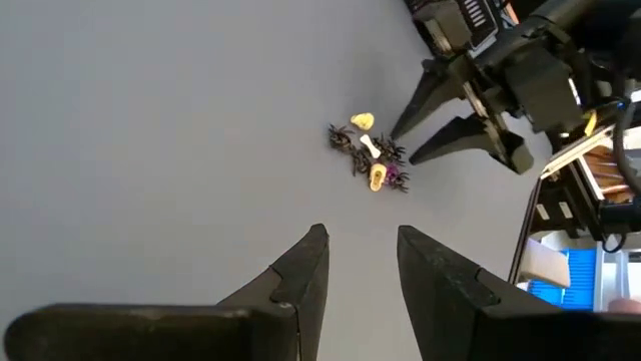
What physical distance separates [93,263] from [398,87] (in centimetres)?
31.9

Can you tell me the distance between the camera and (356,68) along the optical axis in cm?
32.5

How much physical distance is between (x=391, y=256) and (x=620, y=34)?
24.1cm

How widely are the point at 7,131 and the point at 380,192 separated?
26.0cm

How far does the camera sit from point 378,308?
0.919 feet

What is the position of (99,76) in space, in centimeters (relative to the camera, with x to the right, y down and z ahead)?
(-12.8, -6.1, 18.4)

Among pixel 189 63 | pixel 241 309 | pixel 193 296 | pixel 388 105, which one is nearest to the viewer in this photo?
pixel 241 309

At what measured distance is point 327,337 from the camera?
243mm

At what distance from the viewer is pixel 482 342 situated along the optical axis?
55mm

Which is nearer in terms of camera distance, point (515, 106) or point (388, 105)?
point (515, 106)

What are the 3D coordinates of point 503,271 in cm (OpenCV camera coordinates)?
(24.0, 11.7, 43.0)

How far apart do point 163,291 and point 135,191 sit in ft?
0.195

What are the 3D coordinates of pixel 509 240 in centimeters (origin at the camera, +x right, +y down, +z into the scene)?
(26.4, 8.0, 45.7)

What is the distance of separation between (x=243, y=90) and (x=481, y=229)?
0.340 metres

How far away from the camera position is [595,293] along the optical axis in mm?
1776

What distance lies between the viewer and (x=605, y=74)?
0.256 meters

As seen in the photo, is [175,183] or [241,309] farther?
[175,183]

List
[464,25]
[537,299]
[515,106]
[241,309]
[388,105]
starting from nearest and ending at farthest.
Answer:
1. [241,309]
2. [537,299]
3. [464,25]
4. [515,106]
5. [388,105]

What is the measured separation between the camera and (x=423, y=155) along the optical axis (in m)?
0.319

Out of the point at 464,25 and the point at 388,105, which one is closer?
the point at 464,25

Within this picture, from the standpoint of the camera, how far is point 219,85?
22.9cm

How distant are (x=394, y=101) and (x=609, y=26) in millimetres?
179

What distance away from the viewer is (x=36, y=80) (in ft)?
0.545
